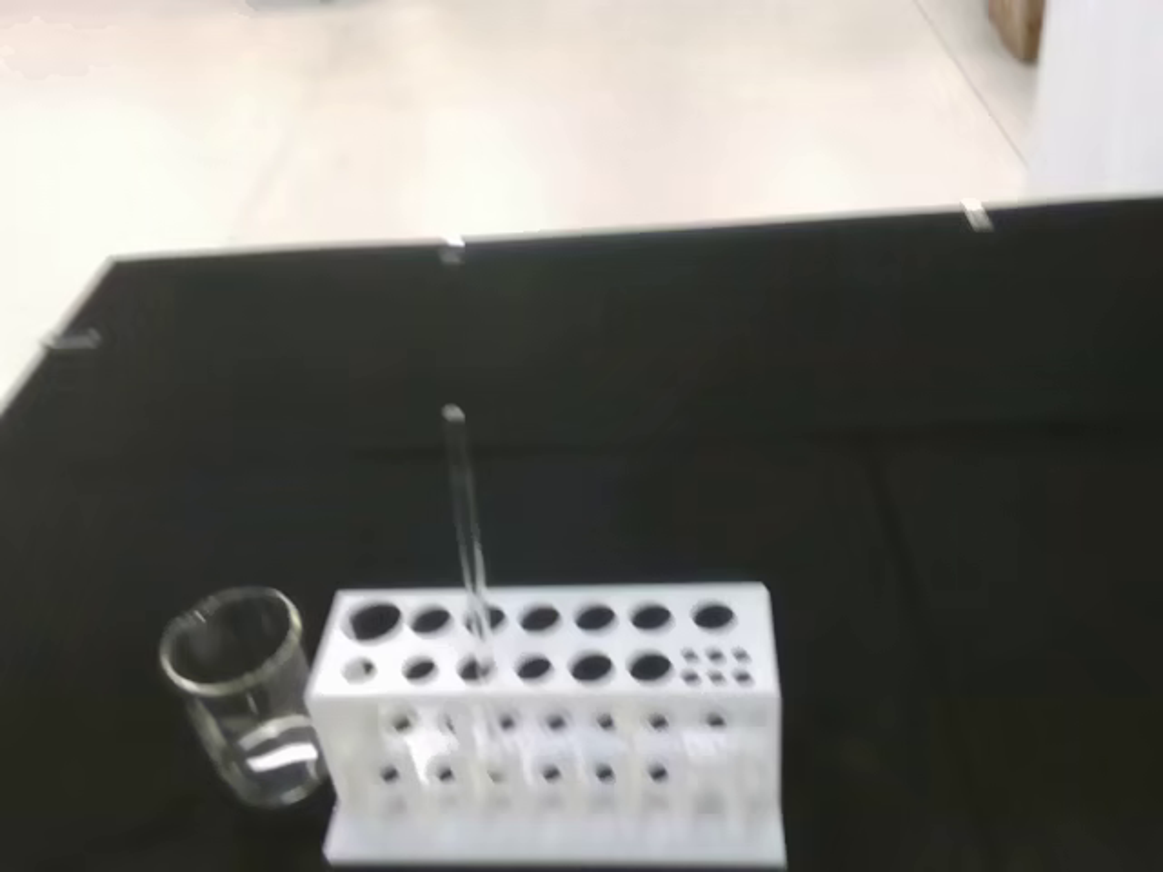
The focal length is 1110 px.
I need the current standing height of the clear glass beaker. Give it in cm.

The clear glass beaker stands 9.8 cm high.

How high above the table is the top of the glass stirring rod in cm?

The top of the glass stirring rod is 24.8 cm above the table.

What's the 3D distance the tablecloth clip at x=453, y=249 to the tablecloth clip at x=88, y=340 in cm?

Taking depth into account, the tablecloth clip at x=453, y=249 and the tablecloth clip at x=88, y=340 are 34.2 cm apart.

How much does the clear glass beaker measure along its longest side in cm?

Tip to tip, the clear glass beaker measures about 11.9 cm.

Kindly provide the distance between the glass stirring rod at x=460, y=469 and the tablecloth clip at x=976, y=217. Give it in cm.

Measured point to point, the glass stirring rod at x=460, y=469 and the tablecloth clip at x=976, y=217 are 76.8 cm apart.

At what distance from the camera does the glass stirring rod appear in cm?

The camera's distance to the glass stirring rod comes out to 45.7 cm.

